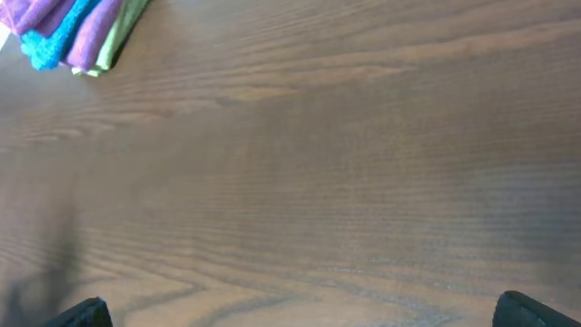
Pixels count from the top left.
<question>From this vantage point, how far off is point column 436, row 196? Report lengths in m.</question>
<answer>0.253 meters.</answer>
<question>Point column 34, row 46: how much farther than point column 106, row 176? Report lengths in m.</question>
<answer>0.091 meters.</answer>
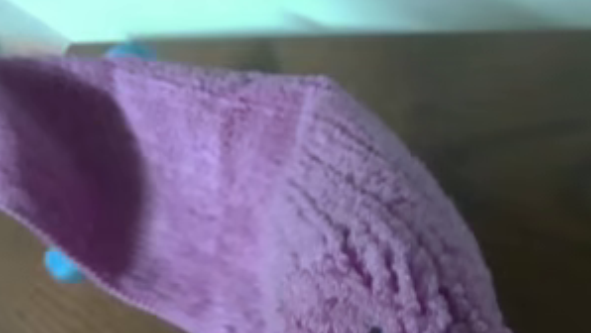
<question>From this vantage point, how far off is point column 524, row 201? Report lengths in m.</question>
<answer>0.353 meters.</answer>
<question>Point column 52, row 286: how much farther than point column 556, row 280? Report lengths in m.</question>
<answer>0.354 meters.</answer>
